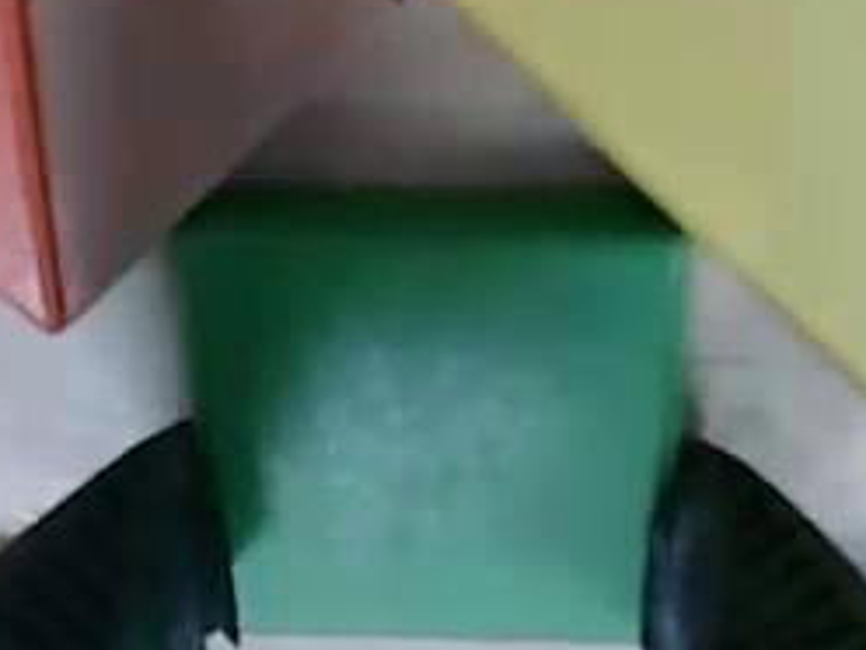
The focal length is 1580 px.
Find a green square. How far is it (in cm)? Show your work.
Location: (438, 372)
Edges: (195, 413), (677, 418)
Apparent size = √((677 − 195)² + (418 − 413)²) = 482 px
True size ≈ 3.7 cm
Depth = focal length × true size / apparent size = 1580 × 3.7 / 482 = 12.1 cm
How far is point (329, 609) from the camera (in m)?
0.131
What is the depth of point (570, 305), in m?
0.119
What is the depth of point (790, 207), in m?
0.114
